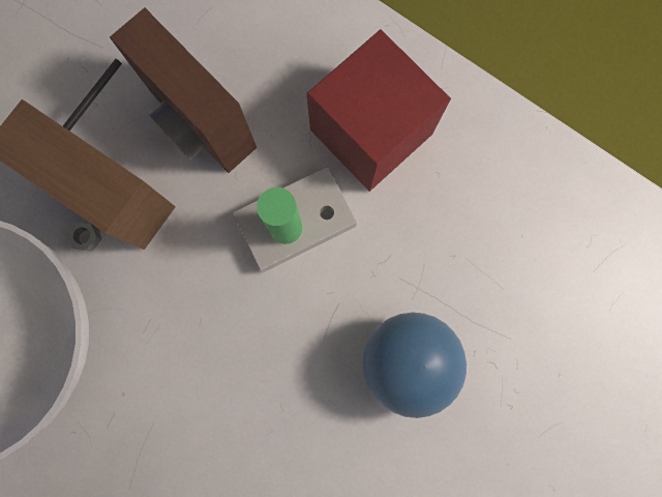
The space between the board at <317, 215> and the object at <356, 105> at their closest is 0.4in.
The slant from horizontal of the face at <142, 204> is 90°.
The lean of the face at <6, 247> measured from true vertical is 33°.
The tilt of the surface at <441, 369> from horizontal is 21°.
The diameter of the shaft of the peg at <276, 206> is 0.8in.
